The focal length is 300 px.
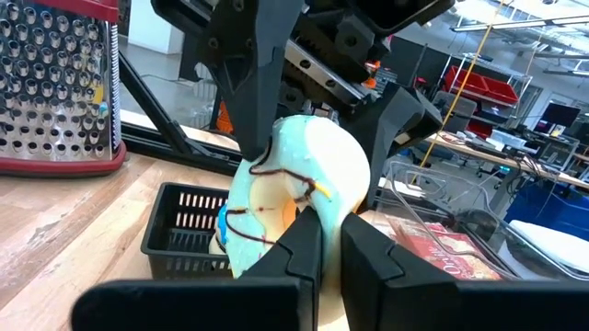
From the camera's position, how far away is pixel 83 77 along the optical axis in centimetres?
33.2

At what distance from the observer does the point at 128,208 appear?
34.0 centimetres

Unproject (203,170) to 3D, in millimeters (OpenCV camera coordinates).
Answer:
(-148, 6, 477)

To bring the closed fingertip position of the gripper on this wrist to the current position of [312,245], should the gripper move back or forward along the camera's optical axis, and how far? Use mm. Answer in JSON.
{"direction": "back", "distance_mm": 36}

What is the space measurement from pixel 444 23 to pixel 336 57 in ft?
17.386

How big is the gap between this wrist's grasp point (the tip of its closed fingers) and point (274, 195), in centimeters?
2.2

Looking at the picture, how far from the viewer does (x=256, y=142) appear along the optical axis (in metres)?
0.111

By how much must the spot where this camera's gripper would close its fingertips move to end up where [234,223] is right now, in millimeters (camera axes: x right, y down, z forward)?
(-37, 6, 18)

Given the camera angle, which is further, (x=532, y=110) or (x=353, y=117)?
(x=532, y=110)

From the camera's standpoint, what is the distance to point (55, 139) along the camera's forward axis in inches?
13.15

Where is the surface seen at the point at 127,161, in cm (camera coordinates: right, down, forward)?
(-24.9, -0.8, 43.6)

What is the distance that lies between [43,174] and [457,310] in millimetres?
430

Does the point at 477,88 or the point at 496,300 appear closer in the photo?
the point at 496,300

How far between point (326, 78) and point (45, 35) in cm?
31.5

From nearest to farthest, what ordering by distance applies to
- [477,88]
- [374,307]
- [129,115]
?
[374,307] < [129,115] < [477,88]

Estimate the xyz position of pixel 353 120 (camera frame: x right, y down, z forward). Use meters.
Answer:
(0.035, -0.028, 0.181)

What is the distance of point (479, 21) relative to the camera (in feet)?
14.394

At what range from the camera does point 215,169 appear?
0.478 meters

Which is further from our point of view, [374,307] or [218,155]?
[218,155]

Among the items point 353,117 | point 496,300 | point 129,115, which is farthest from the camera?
point 129,115

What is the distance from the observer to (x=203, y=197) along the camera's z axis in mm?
324

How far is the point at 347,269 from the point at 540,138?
5502mm

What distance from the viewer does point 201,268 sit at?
0.784ft

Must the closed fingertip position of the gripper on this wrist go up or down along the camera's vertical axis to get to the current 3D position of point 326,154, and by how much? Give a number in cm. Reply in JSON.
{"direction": "up", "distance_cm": 2.3}

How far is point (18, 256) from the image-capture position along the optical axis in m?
0.244

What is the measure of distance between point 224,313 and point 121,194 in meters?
0.384

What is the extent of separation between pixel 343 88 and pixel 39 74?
1.083ft
